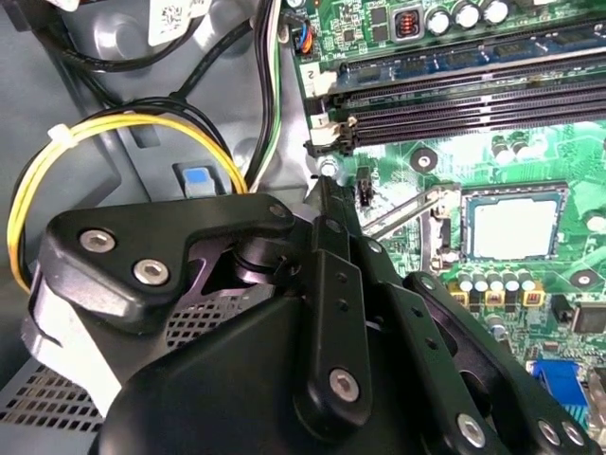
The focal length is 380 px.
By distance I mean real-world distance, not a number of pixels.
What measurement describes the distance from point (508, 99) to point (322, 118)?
0.236ft

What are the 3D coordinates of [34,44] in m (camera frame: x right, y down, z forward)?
(-0.116, -0.079, 0.161)

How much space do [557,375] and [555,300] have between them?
57mm

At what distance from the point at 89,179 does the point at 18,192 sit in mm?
63

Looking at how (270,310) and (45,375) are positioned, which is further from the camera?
(45,375)

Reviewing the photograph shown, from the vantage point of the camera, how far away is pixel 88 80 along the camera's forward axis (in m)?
0.185

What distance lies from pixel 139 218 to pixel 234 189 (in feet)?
0.301

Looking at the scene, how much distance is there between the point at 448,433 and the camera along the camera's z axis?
0.062 metres

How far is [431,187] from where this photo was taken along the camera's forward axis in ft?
0.570

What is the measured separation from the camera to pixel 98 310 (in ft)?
0.221

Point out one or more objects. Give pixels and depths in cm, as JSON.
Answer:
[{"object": "thin metal lever", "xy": [402, 220], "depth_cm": 18.6}, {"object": "cpu", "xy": [513, 227], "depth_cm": 17.3}]

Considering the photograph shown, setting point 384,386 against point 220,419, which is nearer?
point 220,419

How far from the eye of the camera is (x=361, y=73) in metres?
0.133

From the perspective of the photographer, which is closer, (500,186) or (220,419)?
(220,419)

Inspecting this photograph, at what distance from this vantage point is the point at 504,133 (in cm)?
15.5

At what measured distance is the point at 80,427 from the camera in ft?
0.354

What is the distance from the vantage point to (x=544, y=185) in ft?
0.528

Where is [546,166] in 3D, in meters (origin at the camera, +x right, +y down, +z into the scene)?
(0.104, -0.025, 0.158)
